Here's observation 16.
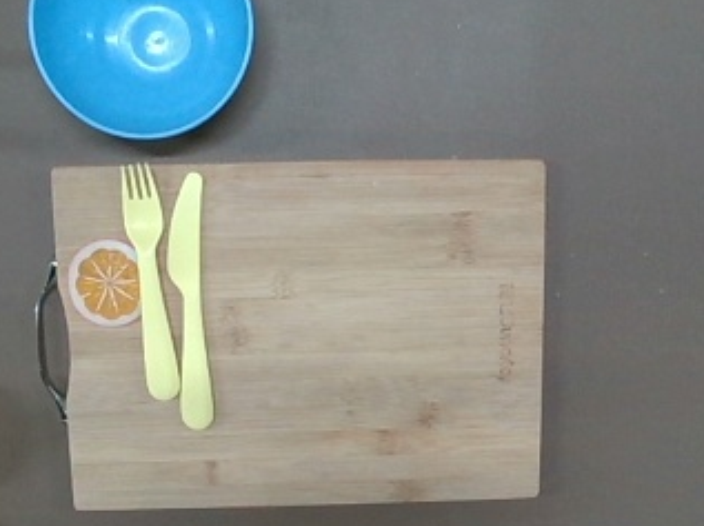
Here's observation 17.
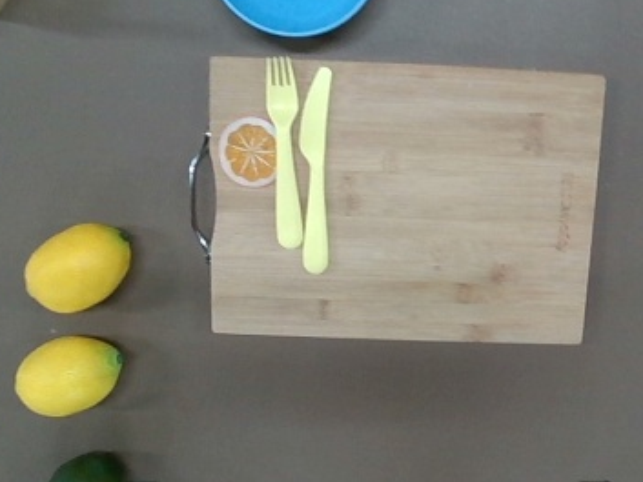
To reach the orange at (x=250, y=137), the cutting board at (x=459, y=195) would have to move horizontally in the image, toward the left.
